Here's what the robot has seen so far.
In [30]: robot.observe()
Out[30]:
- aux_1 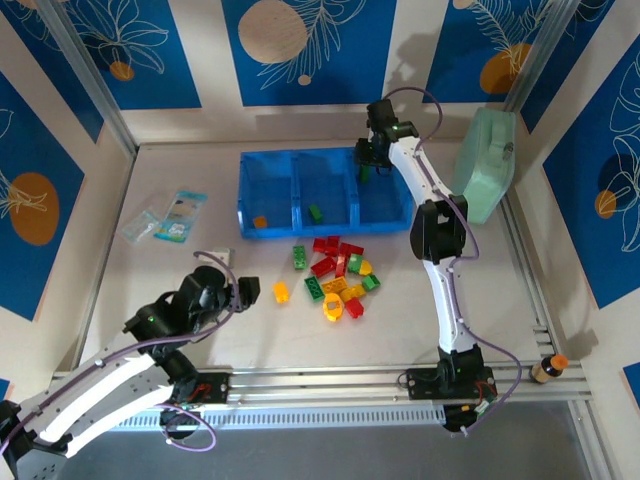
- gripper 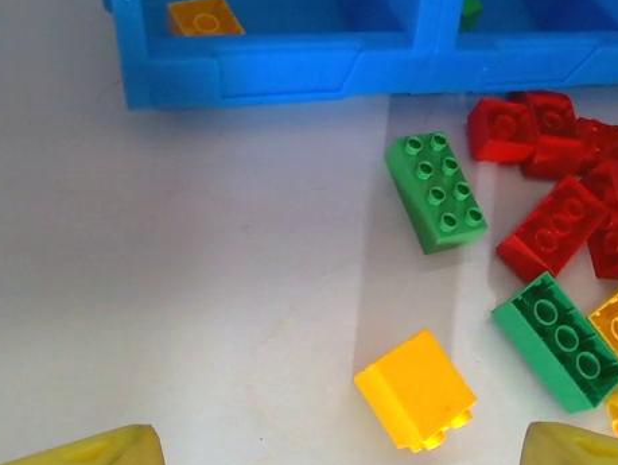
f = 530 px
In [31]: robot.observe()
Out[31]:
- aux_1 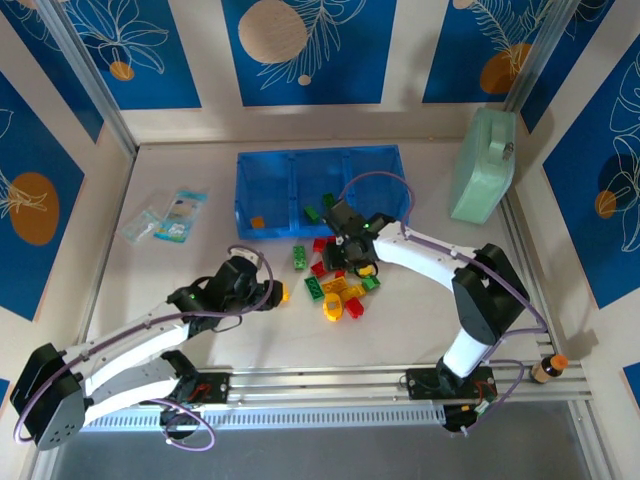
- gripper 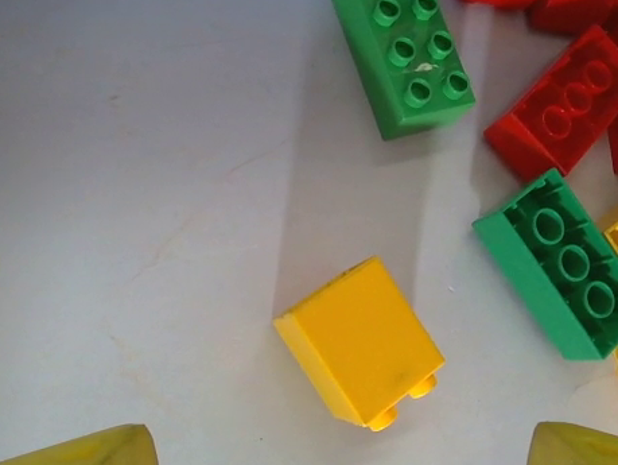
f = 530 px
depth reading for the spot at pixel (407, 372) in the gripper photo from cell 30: 21.9 centimeters.
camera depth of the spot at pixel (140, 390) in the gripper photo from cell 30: 22.5 centimeters.
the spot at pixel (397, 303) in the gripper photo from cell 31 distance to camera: 15.3 centimeters.
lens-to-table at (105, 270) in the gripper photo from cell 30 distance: 24.6 centimeters.
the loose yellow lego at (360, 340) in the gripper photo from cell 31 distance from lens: 14.8 centimeters.
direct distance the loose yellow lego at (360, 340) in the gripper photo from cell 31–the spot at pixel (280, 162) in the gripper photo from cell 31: 7.3 centimeters.
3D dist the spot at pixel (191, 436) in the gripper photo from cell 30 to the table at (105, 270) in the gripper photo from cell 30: 8.5 centimeters.
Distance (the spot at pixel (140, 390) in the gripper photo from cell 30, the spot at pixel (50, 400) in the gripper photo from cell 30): 3.5 centimeters.
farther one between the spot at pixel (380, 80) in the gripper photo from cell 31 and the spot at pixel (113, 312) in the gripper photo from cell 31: The spot at pixel (380, 80) in the gripper photo from cell 31.
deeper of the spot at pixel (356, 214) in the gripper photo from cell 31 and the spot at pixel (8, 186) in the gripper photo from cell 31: The spot at pixel (356, 214) in the gripper photo from cell 31.
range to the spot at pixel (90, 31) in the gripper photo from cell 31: 18.3 centimeters.
